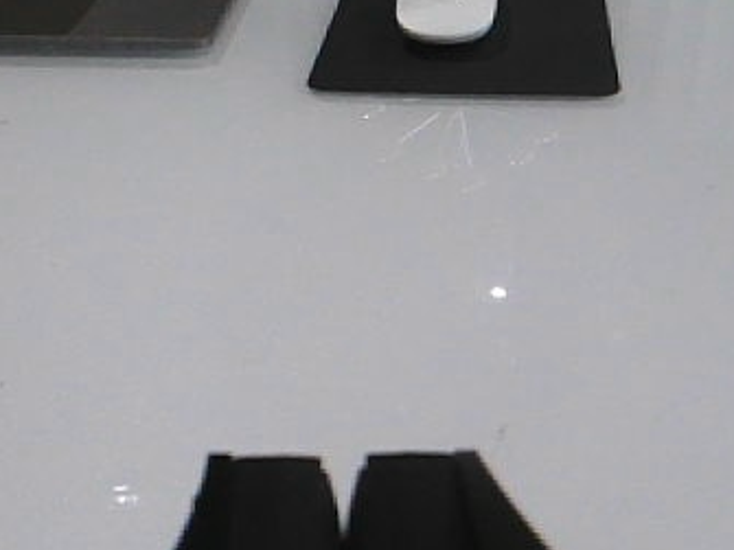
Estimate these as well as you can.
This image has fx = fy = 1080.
(1) The surface at (489, 202) from the surface at (408, 347), distance?
Solution: roughly 0.108 metres
(2) Tell me the distance between the surface at (266, 123) and the surface at (340, 88).
Solution: roughly 0.052 metres
(3) Work out how far the surface at (647, 29) is from the camera's viewpoint.
Solution: roughly 0.630 metres
(4) Which sits further from the lens, the surface at (340, 88) or the surface at (546, 202)?
Solution: the surface at (340, 88)
